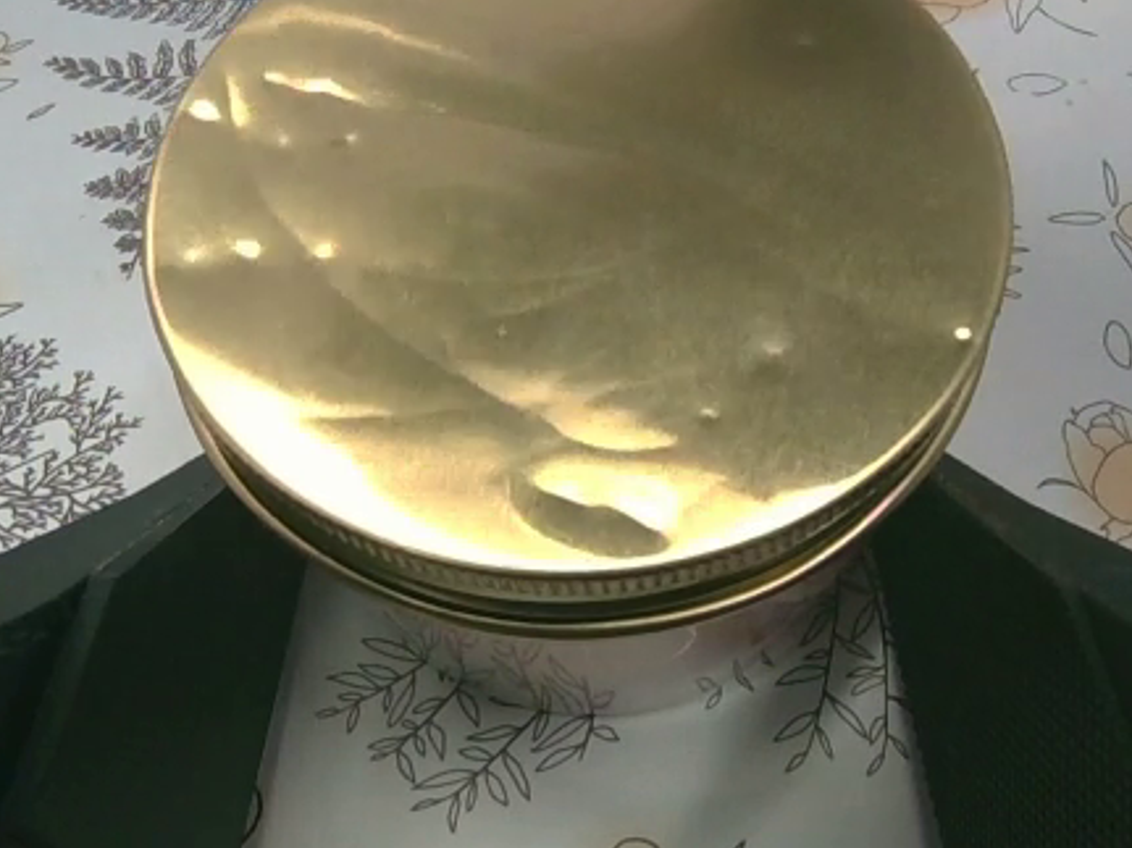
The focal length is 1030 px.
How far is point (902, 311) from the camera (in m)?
0.09
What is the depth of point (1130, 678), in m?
0.07
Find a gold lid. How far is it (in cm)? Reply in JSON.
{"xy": [581, 208], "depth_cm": 9.3}
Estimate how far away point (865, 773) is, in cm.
13.2
